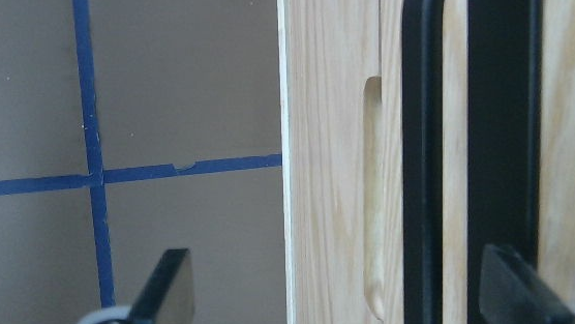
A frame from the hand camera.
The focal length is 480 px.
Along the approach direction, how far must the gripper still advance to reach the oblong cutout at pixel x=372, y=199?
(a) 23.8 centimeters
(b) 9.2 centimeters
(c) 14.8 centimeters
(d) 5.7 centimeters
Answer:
b
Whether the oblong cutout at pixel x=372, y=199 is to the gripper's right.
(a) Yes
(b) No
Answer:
a
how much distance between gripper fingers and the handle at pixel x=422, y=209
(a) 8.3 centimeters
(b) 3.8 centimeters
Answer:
b
